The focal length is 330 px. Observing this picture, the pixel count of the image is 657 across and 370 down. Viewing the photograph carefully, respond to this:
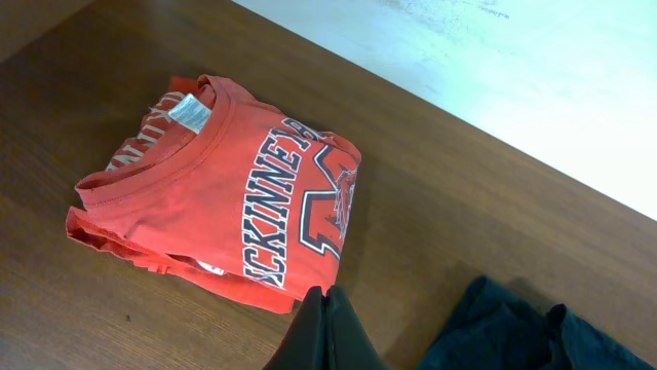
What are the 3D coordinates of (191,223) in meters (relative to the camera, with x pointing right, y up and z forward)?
(-0.124, -0.034, 0.300)

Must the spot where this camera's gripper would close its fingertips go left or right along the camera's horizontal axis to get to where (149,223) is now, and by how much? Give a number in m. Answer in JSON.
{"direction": "left", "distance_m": 0.155}

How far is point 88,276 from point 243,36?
40.1 cm

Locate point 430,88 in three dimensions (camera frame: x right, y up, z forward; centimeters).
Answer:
(16.4, 15.7, 53.8)

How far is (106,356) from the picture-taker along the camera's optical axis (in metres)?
0.315

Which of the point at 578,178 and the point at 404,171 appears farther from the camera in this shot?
the point at 578,178

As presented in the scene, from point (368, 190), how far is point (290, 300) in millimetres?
181

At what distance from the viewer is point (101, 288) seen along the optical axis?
0.338 meters

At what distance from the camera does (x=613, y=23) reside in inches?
14.59

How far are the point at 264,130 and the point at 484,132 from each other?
0.388 metres

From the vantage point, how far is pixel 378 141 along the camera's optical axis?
1.639 ft

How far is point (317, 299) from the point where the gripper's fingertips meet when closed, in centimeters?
1.4

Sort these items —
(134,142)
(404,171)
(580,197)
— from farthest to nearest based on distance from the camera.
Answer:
(580,197), (404,171), (134,142)

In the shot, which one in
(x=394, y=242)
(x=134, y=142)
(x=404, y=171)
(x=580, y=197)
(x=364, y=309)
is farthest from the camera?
(x=580, y=197)

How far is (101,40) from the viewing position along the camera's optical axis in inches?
18.54

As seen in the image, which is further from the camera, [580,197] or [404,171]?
[580,197]

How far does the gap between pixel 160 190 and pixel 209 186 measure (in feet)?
0.138

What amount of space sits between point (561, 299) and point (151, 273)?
518mm

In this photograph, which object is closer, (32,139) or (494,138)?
(32,139)

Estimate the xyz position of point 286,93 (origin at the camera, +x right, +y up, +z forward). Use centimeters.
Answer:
(-6.4, 13.9, 50.2)

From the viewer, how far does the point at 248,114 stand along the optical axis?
35.3 cm

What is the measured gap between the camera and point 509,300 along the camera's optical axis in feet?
1.365

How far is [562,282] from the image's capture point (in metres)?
0.462

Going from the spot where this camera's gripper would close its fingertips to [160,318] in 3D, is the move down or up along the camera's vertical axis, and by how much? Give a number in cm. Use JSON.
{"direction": "down", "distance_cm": 10.2}

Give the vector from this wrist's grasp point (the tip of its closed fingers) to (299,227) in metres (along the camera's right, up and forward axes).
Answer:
(-0.029, -0.008, 0.239)

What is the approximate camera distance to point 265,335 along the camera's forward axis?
35.3cm

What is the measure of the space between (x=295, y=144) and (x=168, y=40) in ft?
0.991
